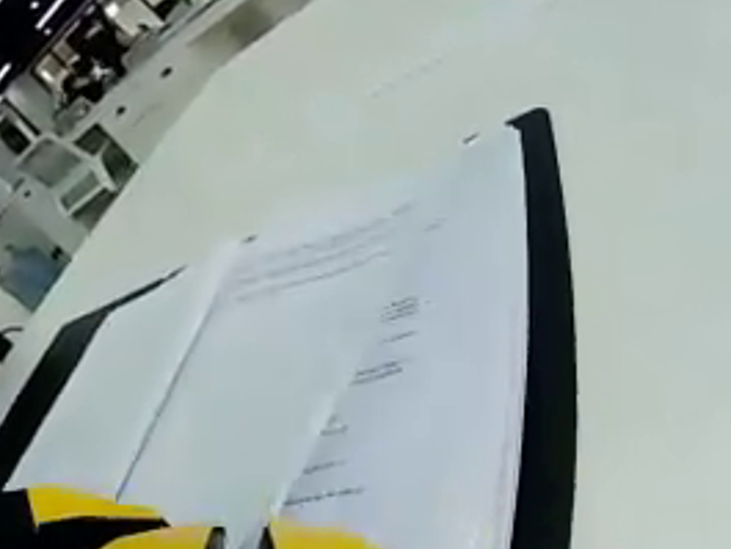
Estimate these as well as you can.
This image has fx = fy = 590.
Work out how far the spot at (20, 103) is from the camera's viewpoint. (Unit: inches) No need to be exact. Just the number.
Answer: 177
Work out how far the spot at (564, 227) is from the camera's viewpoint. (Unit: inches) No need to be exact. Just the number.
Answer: 9
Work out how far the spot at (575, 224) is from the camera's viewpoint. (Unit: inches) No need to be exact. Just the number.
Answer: 8
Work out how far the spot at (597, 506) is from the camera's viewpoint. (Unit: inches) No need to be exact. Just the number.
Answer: 5
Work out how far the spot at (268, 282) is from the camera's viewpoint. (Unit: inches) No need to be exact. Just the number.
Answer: 12
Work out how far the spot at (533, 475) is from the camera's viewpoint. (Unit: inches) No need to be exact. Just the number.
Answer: 6
